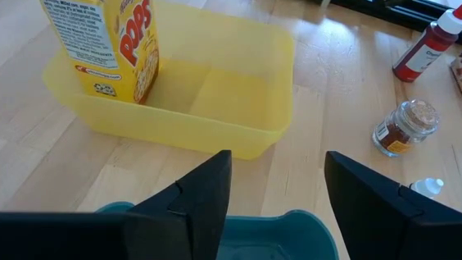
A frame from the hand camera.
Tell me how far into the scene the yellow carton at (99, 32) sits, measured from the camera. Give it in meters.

0.171 m

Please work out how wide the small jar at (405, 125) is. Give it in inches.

1.5 in

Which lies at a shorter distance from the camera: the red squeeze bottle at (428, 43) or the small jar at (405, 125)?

the small jar

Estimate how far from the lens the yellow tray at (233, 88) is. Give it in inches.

11.8 in

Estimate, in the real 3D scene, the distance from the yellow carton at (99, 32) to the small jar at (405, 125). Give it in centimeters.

26.9 cm

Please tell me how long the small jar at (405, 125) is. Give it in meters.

0.065 m

